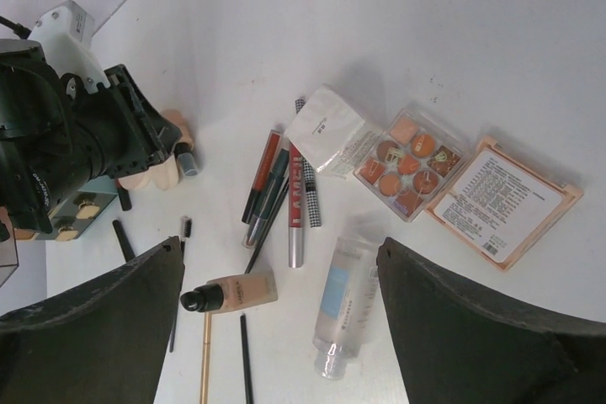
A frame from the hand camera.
### If the reddish-pan palette located at (x=413, y=160) were stacked directly on top of the foundation bottle located at (x=230, y=294), which way would the reddish-pan palette located at (x=413, y=160) have to shift sideways in the image: left or right?
left

### Counting the foundation bottle located at (x=230, y=294) and the reddish-pan palette located at (x=413, y=160), how many lie further left in the image than the reddish-pan palette located at (x=413, y=160): one or none?
one

